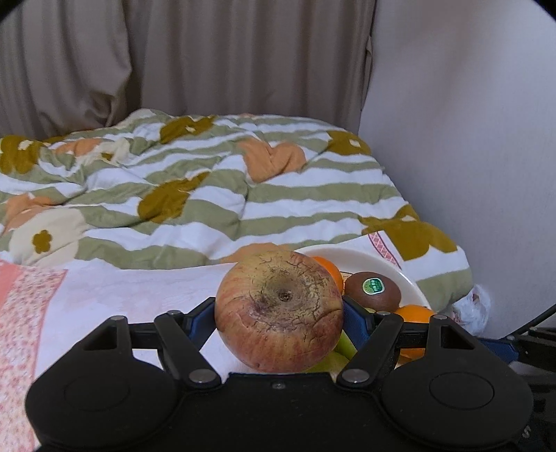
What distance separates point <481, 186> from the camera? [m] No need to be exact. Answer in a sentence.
From where the picture was taken, point <481, 186> is about 0.57 m away.
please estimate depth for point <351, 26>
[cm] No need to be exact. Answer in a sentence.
The camera sees point <351, 26> at a depth of 87 cm.
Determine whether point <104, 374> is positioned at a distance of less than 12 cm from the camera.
yep
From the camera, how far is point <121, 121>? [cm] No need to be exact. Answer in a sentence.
The estimated depth of point <121, 121> from the camera is 98 cm.
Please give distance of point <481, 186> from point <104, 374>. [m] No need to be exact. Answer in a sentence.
A straight line from point <481, 186> to point <104, 374> would be 0.84 m long.
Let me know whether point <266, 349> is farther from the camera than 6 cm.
yep
